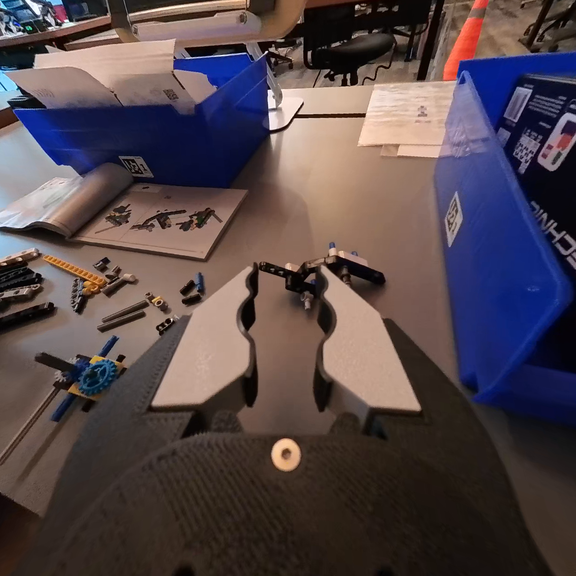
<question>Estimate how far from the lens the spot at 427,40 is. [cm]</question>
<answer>It's 137.2 cm away.</answer>
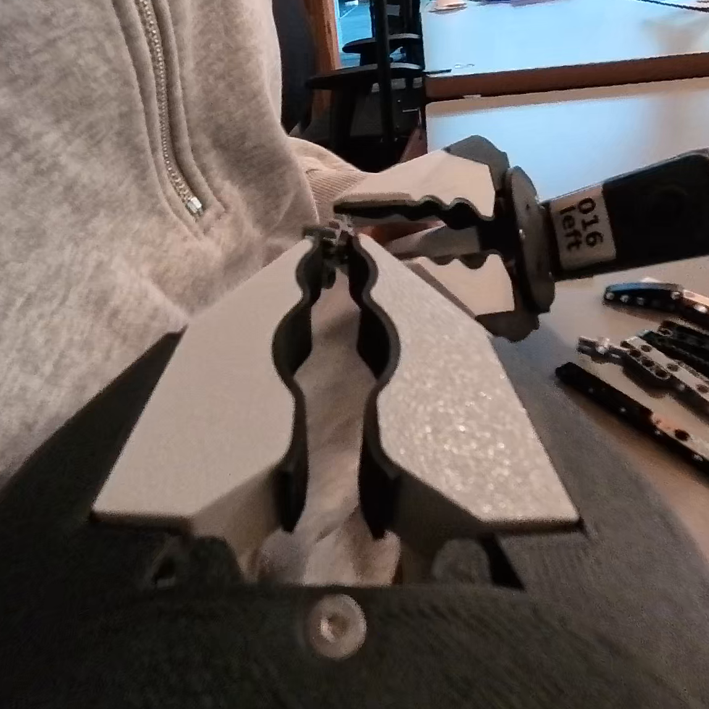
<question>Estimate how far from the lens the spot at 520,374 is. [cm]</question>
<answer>It's 8.8 cm away.</answer>
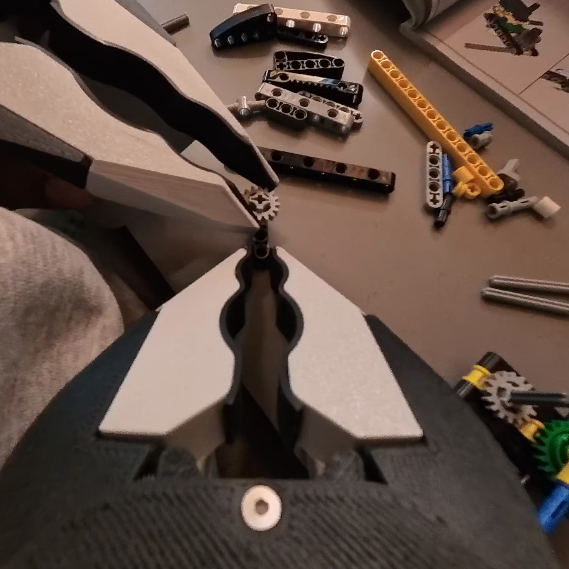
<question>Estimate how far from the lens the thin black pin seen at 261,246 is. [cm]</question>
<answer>It's 14.9 cm away.</answer>
